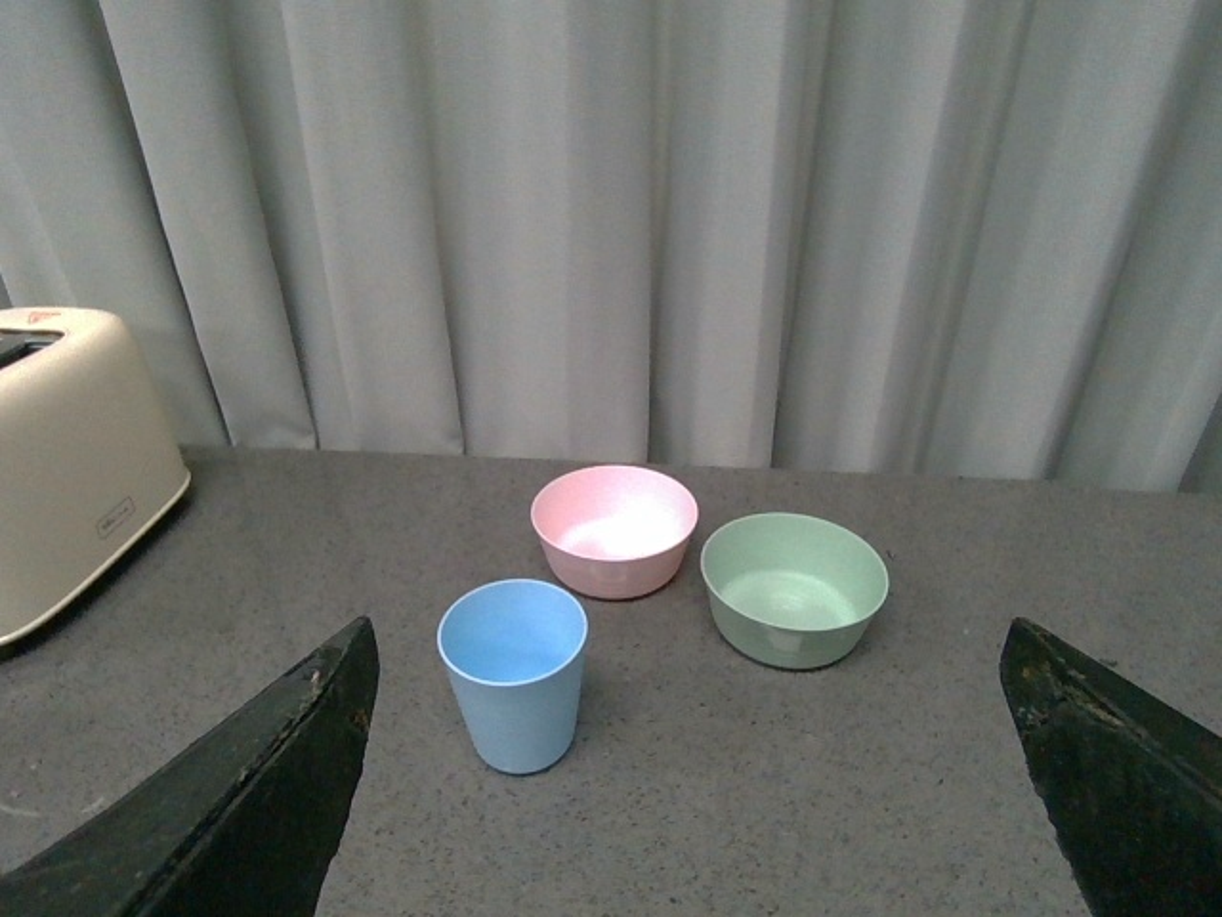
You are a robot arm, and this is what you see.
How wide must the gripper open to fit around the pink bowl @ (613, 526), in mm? approximately 116 mm
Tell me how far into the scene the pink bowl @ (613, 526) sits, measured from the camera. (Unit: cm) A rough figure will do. approximately 61 cm
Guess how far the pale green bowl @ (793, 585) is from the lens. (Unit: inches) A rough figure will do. approximately 21 in
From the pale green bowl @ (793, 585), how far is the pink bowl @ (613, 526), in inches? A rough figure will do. approximately 6 in
